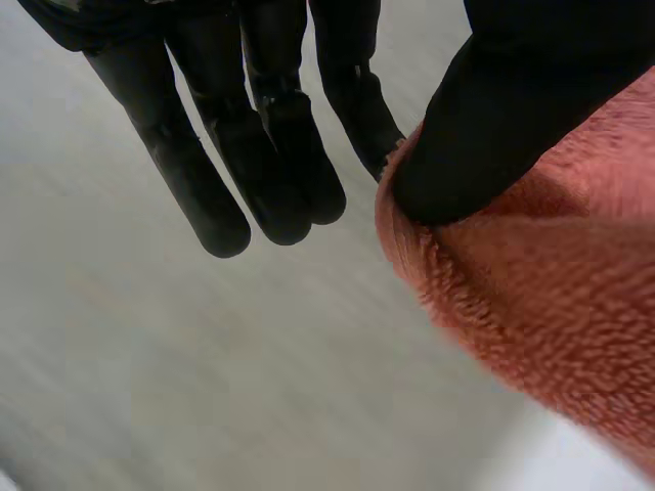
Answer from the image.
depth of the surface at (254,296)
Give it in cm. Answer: around 56.2 centimetres
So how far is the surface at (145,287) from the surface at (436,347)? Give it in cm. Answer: around 41.4 centimetres
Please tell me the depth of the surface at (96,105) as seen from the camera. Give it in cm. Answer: around 60.3 centimetres
